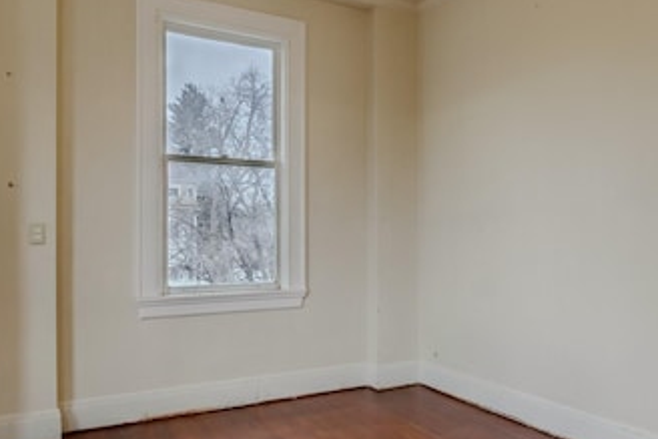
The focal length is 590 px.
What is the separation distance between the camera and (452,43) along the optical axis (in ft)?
13.8

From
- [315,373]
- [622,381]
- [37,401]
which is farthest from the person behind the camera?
[315,373]

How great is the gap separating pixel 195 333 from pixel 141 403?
52 centimetres

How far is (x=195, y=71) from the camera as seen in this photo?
13.3 feet

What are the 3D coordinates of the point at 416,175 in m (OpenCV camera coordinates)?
(0.69, -0.34, 4.53)

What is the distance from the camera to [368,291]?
447 cm

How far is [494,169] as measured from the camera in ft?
12.3

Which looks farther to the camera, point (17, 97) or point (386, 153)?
point (386, 153)

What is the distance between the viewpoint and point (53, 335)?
3.47 meters

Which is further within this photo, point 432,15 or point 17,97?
point 432,15

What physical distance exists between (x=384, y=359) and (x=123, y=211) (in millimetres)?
2060

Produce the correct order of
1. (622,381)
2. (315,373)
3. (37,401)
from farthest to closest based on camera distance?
(315,373), (37,401), (622,381)

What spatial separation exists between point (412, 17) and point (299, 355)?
2.70 meters

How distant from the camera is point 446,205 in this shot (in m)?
4.22

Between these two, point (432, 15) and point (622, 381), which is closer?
point (622, 381)

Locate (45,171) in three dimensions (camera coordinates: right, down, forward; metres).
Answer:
(-1.52, -0.26, 3.50)

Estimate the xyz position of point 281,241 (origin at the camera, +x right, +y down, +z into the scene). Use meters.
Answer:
(-0.31, 0.16, 4.22)

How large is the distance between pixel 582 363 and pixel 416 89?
8.07 ft

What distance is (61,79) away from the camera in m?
3.67

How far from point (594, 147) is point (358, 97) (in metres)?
1.97

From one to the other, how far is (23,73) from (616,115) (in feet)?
10.4

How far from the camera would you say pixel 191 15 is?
13.0ft

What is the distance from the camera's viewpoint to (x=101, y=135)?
3.75 meters
